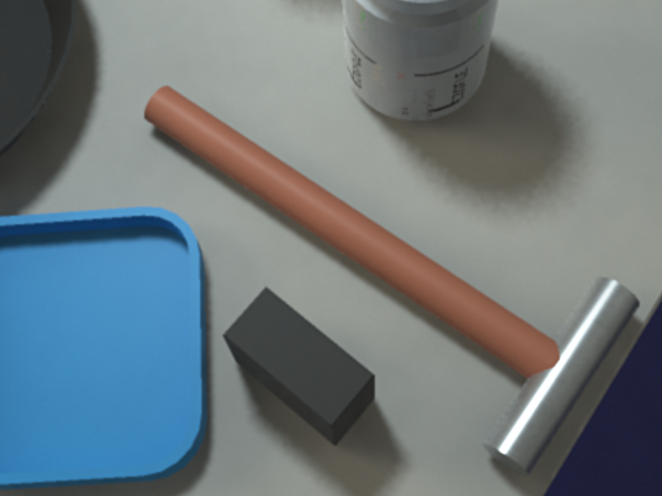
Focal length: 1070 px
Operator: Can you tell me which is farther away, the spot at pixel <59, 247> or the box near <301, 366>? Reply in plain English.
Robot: Of the spot at pixel <59, 247> and the box near <301, 366>, the camera is farther from the spot at pixel <59, 247>.
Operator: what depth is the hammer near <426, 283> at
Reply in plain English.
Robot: The distance between the camera and the hammer near <426, 283> comes out to 578 mm.
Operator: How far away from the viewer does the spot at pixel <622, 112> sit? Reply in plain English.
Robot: From where the picture was taken, the spot at pixel <622, 112> is about 636 mm away.
